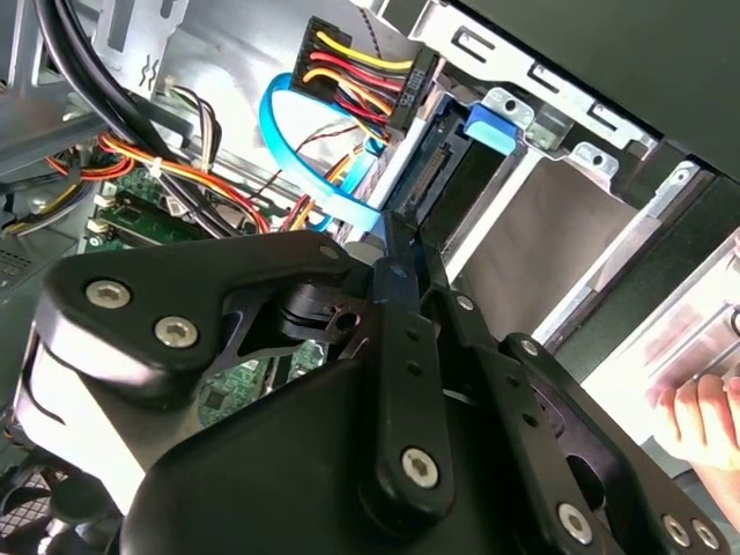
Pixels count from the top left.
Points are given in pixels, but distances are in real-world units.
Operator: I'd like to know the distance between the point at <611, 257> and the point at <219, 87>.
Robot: 0.25 m
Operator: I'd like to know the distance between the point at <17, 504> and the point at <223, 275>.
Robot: 0.34 m
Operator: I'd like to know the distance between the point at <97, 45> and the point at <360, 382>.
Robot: 0.24 m
